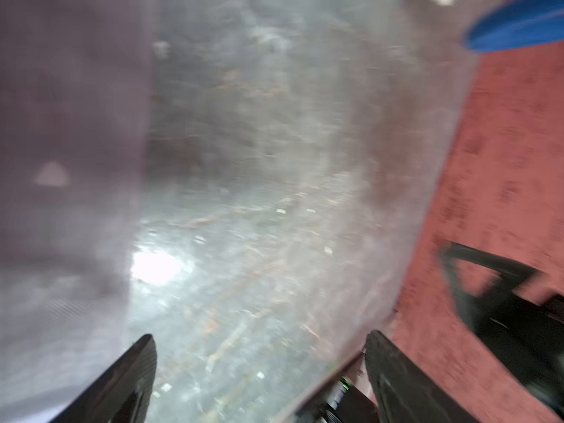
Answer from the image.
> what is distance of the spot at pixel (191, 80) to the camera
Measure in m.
About 0.10 m.
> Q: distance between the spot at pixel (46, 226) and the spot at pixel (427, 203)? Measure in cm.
About 58 cm.
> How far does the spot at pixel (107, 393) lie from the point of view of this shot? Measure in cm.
About 6 cm.
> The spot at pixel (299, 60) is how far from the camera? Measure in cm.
About 15 cm.
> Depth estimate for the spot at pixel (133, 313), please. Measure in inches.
About 4 in.
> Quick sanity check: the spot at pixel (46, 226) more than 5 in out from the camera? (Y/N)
N.
